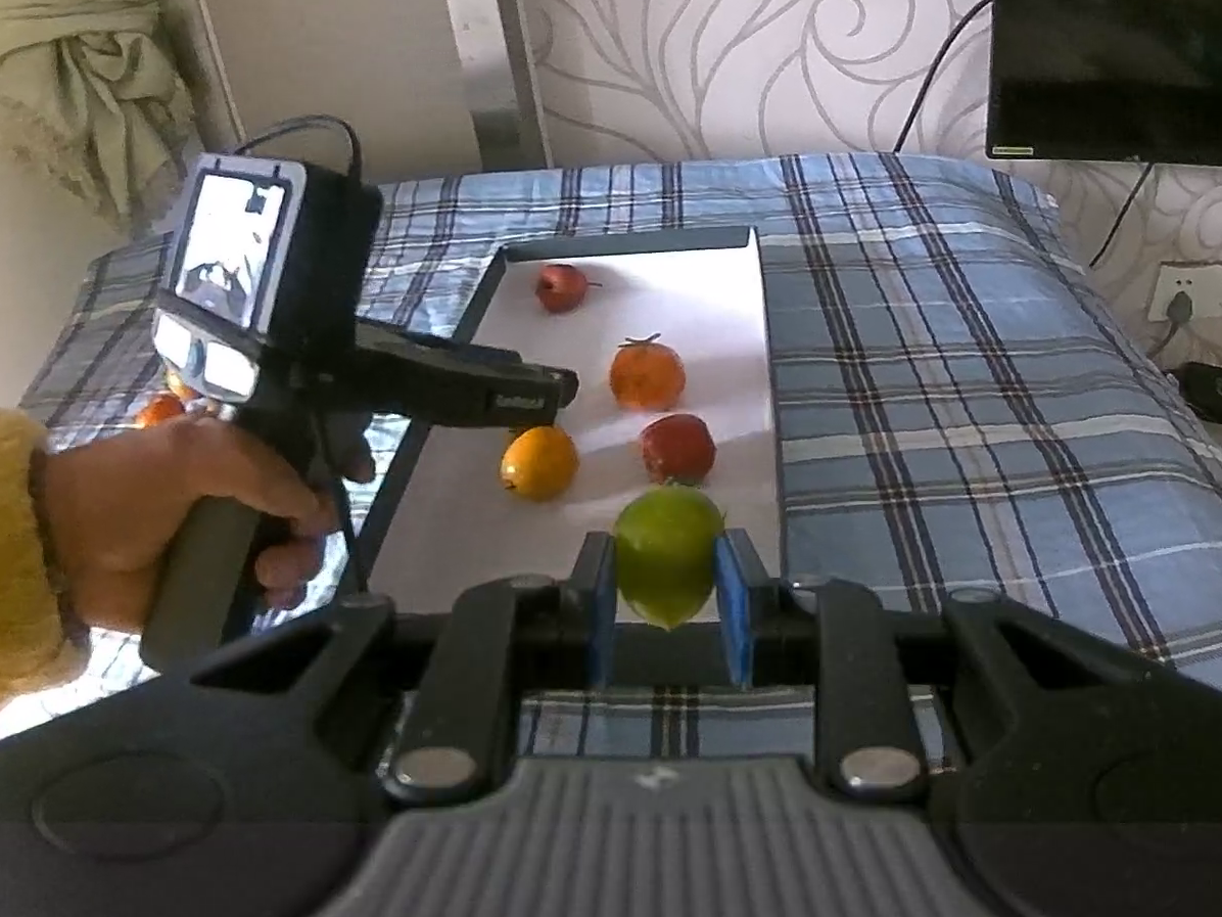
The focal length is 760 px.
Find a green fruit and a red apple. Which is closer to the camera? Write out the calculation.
Green fruit: pixel (667, 531), depth: about 13.7 cm
Red apple: pixel (678, 452), depth: about 34.2 cm
Depths: 13.7 < 34.2
Answer: green fruit
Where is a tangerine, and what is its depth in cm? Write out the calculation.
Pixel: (645, 378)
Edge pixels: (609, 383), (683, 367)
Span in pixels = sqrt((683 - 609)^2 + (383 - 367)^2) = 76 px
Physical span: about 3.9 cm
Depth = focal length * physical span / span in pixels = 760 * 3.9 / 76 = 39.0 cm
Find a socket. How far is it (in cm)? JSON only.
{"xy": [1218, 286], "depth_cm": 81.2}
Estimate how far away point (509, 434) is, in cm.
40.2
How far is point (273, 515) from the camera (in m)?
0.218
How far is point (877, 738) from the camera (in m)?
0.060
